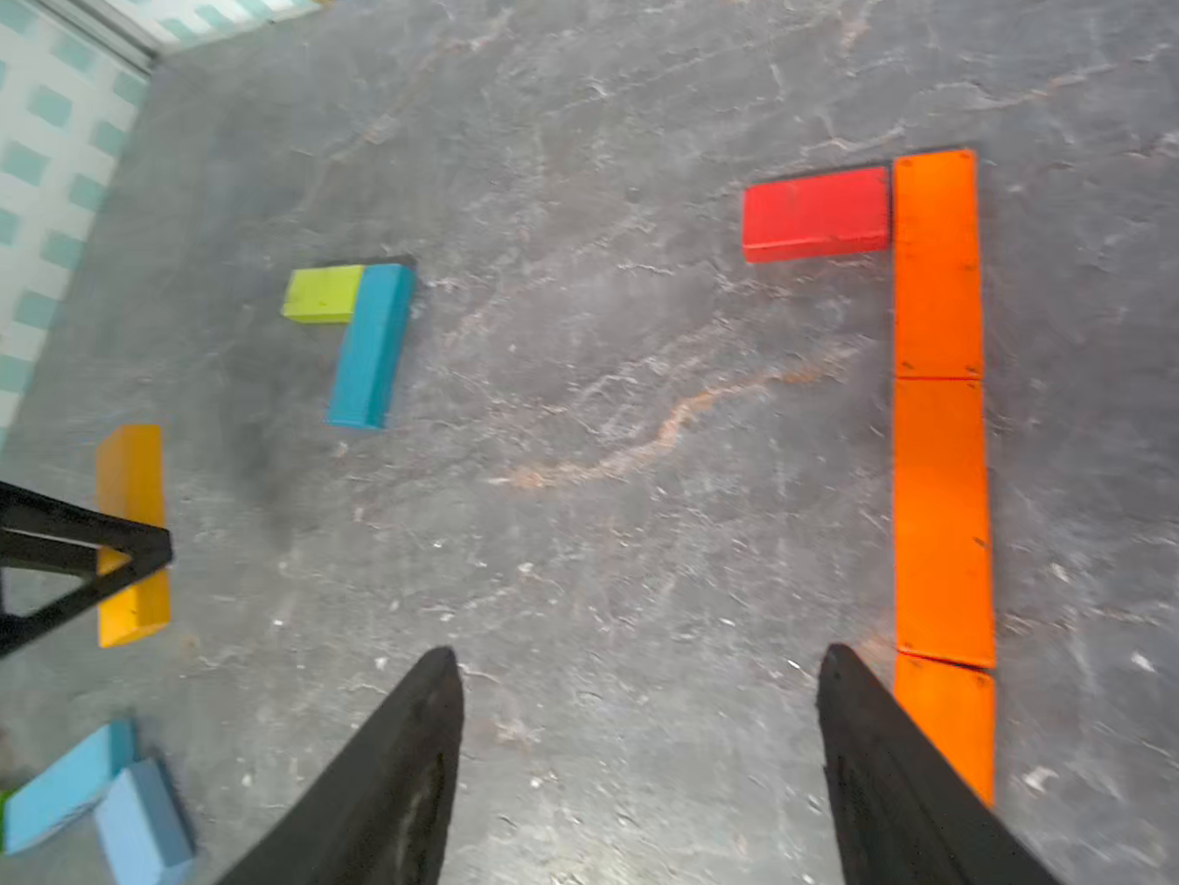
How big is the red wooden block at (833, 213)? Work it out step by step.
Physical size: about 6.1 cm
Opposite edges: (743, 222), (890, 208)
Apparent size = sqrt((890 - 743)^2 + (222 - 208)^2) = 148 px
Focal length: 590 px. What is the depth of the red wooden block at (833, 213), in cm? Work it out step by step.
Distance = focal length * physical size / apparent size = 590 * 6.1 / 148 = 24.3 cm
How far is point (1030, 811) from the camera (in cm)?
18.4
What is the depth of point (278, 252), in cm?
41.5
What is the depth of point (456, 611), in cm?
28.1
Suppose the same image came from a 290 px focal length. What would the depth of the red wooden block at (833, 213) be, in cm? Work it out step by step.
Distance = focal length * physical size / apparent size = 290 * 6.1 / 148 = 12.0 cm
